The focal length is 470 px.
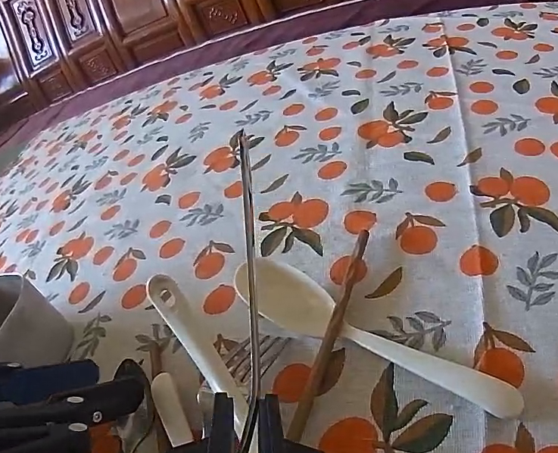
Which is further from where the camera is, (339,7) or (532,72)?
(339,7)

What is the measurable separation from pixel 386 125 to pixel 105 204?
26.4 centimetres

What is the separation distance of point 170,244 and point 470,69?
0.296 meters

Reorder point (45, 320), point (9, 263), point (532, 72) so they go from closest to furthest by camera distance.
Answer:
point (45, 320) < point (532, 72) < point (9, 263)

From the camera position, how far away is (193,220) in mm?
342

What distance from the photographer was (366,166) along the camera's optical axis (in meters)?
0.315

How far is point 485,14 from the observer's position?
0.467m

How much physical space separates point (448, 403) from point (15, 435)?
0.166 metres

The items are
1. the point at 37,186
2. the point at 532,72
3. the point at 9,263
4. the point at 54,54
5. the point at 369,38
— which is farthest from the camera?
the point at 54,54

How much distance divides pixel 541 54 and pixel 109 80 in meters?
1.335

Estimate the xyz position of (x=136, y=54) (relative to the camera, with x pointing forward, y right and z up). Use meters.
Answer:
(1.358, -0.434, 0.556)

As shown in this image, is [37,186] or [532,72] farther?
[37,186]

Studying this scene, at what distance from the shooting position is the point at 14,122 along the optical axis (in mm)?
1667

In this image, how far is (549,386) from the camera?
160 millimetres

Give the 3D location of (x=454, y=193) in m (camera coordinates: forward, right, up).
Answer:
(0.265, 0.104, 0.022)

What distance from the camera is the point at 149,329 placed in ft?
0.887

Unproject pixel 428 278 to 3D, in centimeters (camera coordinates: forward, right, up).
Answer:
(22.6, 7.6, -2.4)

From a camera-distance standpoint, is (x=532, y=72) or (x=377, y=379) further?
(x=532, y=72)

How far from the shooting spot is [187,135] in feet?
1.538

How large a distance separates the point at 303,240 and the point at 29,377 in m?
0.173

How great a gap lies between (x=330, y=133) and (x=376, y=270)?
0.157m

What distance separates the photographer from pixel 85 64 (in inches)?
56.25

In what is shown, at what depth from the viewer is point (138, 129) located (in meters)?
0.548
